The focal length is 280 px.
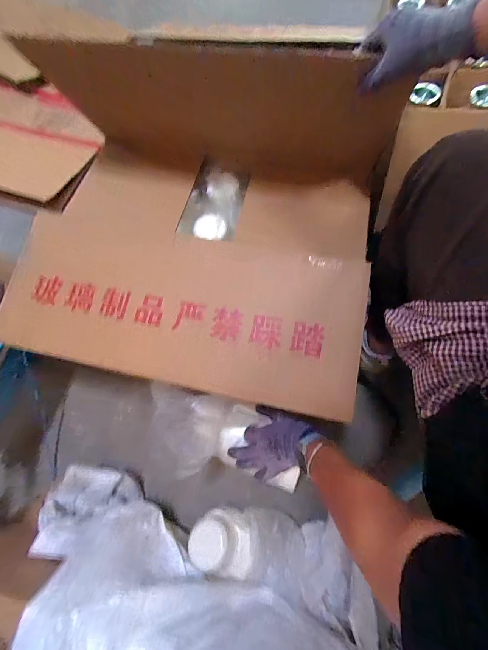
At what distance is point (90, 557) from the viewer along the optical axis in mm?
516

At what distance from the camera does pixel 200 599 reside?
512 millimetres

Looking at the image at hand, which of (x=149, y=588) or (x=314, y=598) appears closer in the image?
(x=149, y=588)

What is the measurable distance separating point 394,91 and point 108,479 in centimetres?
89.0

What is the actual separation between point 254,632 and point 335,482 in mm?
294

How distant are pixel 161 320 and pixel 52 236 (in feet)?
0.925

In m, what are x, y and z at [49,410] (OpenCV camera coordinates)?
(-0.459, 0.195, 0.720)

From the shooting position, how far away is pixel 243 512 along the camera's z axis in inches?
24.39

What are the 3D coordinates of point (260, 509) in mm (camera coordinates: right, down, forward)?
(39, 375, 624)

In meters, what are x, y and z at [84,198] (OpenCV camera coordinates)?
(-0.319, -0.262, 0.562)

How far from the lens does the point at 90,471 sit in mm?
644

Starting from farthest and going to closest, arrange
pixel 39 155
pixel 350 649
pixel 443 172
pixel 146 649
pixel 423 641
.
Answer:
pixel 39 155, pixel 350 649, pixel 146 649, pixel 443 172, pixel 423 641

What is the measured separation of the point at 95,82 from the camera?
477 millimetres

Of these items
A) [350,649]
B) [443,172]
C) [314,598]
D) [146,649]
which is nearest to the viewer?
[443,172]

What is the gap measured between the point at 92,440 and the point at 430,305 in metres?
0.734

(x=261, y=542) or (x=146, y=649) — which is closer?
(x=146, y=649)

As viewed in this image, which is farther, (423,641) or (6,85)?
(6,85)

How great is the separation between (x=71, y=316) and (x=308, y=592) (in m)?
0.678

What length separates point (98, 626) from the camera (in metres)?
0.450

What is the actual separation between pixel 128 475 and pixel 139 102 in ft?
2.509

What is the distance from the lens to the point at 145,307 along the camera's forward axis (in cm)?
51.7

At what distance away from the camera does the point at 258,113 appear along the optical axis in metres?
0.496

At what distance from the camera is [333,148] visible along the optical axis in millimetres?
553
